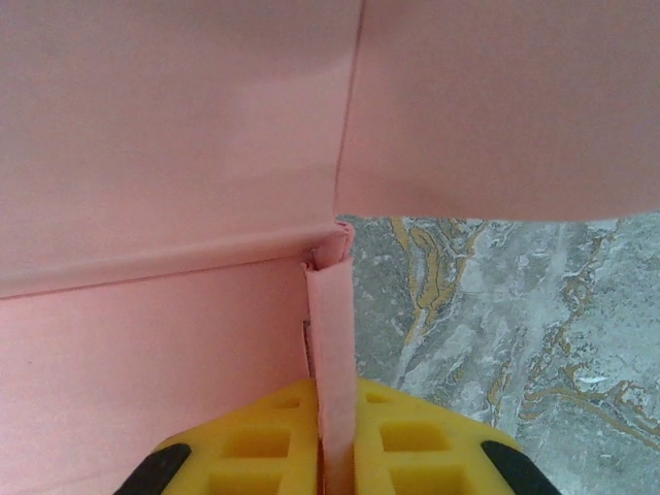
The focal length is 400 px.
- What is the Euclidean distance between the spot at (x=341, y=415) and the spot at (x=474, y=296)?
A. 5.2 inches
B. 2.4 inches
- B
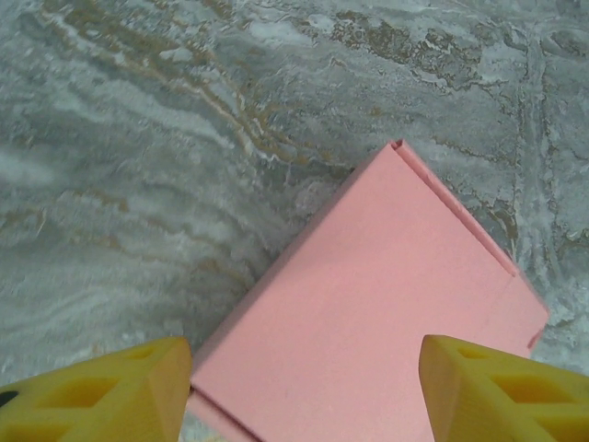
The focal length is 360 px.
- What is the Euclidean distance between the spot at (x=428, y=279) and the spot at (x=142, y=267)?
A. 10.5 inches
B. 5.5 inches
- B
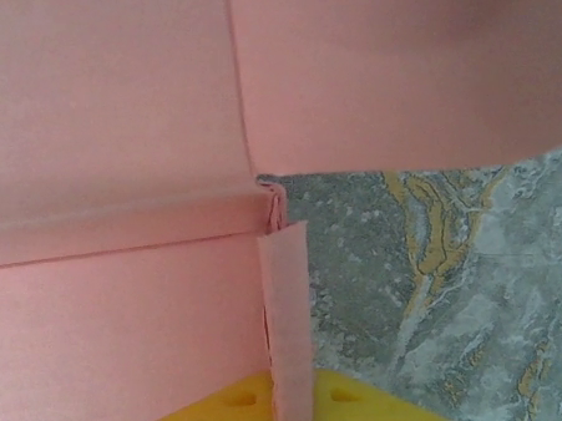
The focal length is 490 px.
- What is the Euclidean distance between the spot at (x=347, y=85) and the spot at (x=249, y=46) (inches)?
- 0.9 inches
